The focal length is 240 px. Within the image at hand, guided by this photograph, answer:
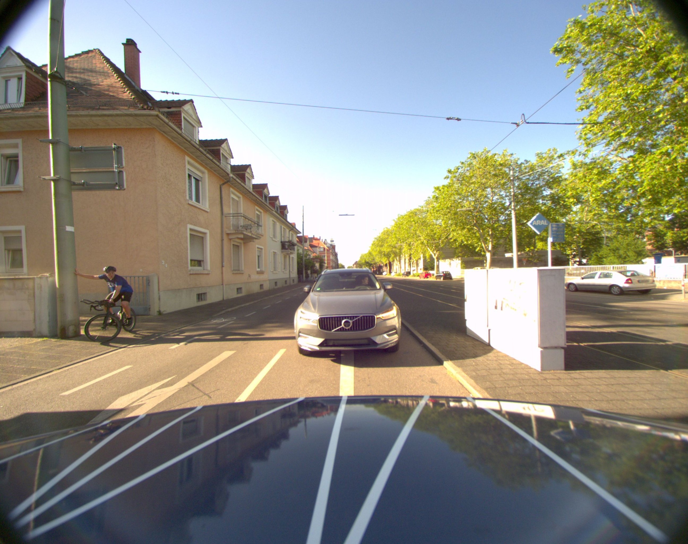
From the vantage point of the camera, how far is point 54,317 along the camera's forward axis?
5.97 m

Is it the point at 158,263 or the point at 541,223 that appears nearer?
the point at 158,263

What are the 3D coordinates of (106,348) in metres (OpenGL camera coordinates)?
(-5.74, -1.77, -5.80)

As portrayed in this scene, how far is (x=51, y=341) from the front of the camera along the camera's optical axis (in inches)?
232

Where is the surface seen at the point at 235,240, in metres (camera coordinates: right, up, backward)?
(-6.97, 2.17, -15.32)

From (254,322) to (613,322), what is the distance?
10.8 m

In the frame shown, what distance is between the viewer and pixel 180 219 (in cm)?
1059

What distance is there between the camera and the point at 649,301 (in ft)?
39.2

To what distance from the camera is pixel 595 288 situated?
588 inches

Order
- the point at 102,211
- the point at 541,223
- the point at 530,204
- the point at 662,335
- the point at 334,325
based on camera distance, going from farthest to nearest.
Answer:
the point at 530,204
the point at 541,223
the point at 102,211
the point at 662,335
the point at 334,325

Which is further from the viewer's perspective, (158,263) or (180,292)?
(180,292)

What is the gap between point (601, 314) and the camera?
25.3 ft

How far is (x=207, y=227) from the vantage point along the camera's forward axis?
12571 mm

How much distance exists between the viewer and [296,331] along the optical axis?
4011 millimetres

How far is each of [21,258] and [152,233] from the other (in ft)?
16.8

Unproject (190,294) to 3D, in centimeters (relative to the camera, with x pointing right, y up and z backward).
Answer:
(-710, -89, -1106)

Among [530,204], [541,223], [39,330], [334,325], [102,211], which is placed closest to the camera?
[334,325]

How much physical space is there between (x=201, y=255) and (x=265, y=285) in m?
8.82

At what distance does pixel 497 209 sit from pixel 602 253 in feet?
38.3

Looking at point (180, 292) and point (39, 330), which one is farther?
point (180, 292)

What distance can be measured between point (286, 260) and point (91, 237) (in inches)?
791

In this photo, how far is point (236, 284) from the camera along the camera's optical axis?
15797 millimetres

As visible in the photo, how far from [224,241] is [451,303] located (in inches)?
508
